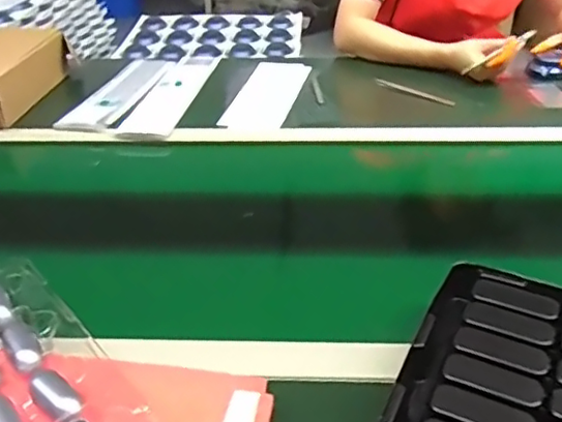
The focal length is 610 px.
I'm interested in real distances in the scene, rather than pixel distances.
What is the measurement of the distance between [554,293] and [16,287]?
1.553ft

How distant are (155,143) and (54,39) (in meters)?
0.35

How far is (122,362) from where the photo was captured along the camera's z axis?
50.4cm

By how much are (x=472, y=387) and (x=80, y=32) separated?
59.61 inches

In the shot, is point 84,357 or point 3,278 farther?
point 3,278

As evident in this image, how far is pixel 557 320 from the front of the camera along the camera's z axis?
0.48 metres

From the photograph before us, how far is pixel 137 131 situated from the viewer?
0.93 meters

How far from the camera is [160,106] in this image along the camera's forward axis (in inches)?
38.86

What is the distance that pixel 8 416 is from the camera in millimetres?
439

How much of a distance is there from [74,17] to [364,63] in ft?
2.83

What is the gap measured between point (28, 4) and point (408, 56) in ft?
2.79

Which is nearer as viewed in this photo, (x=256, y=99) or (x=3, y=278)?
(x=3, y=278)

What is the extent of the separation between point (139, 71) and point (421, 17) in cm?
58.4

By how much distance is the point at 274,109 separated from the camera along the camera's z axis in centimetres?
98.0

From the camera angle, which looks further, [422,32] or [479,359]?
[422,32]

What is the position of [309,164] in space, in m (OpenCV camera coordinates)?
(0.043, -0.069, 0.915)

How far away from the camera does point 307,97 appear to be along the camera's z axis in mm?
1004

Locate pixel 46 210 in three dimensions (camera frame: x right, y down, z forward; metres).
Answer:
(-0.308, -0.001, 0.791)

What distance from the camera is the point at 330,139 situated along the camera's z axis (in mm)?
901

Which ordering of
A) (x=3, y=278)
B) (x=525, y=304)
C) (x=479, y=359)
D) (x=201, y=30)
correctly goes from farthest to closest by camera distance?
(x=201, y=30)
(x=3, y=278)
(x=525, y=304)
(x=479, y=359)

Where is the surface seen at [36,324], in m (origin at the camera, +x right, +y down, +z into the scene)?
(-0.211, 0.098, 0.523)

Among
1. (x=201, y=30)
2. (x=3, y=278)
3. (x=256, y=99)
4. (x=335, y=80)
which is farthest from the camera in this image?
(x=201, y=30)

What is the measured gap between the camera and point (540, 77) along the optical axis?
3.559 feet
